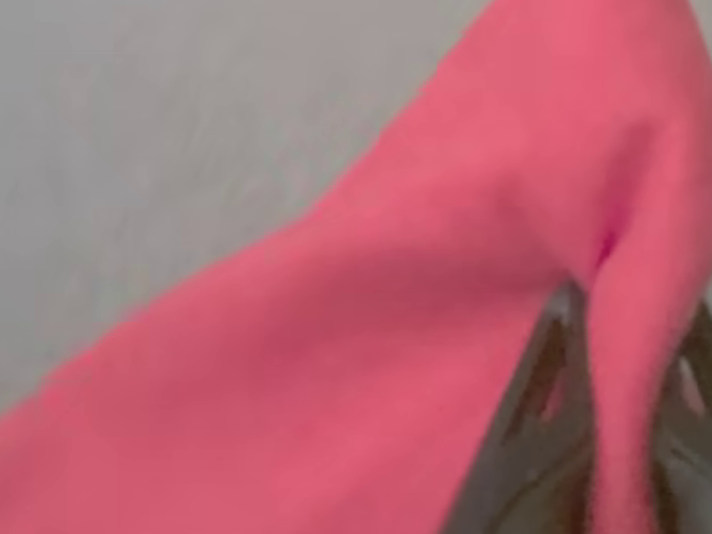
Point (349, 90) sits 21.6 cm from the camera.
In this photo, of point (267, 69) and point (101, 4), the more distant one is point (101, 4).
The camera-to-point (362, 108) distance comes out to 21.1 cm.
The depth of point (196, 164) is 23.3 cm.
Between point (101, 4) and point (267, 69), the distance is 8.2 cm.
